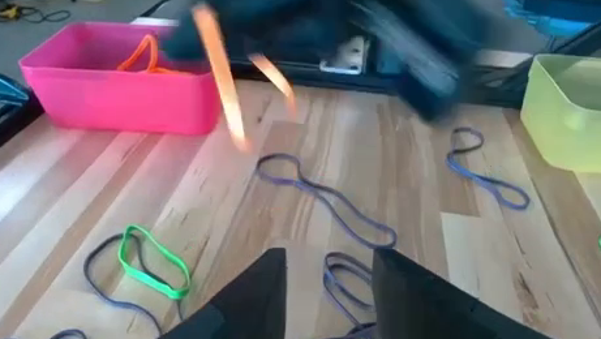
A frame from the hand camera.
Estimate the camera's range to the spot at pixel column 81, row 254. Report lengths in m. Format: JSON

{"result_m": 0.295}

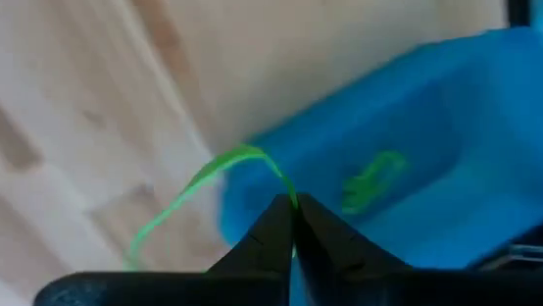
Estimate the camera's range to the spot at pixel column 284, row 268. Report lengths in m. Format: JSON

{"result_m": 0.059}

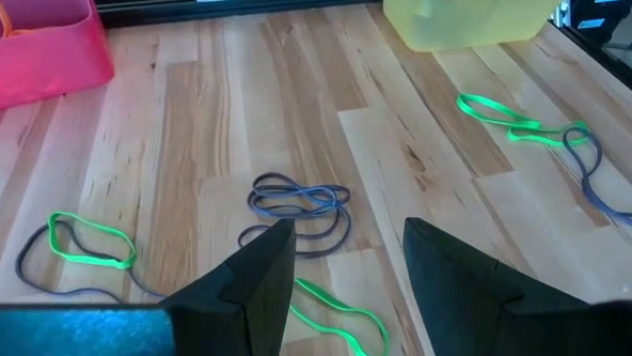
Estimate the camera's range to the spot at pixel column 16, row 295. Report lengths in m. Format: JSON

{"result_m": 0.227}

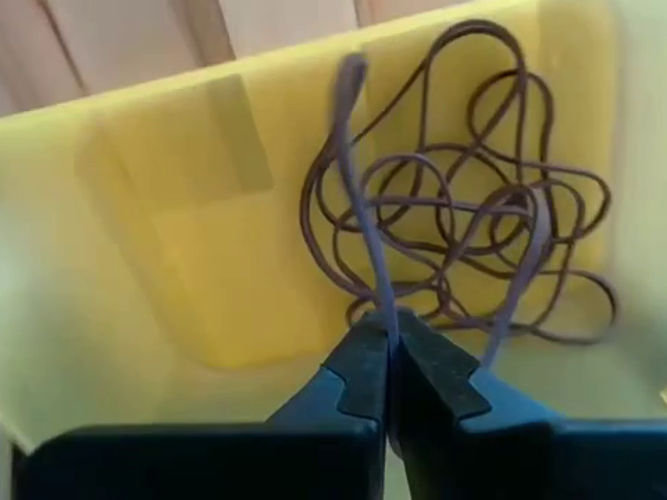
Estimate the camera's range to the spot at pixel column 452, row 110. Report lengths in m. Format: JSON

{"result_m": 0.138}

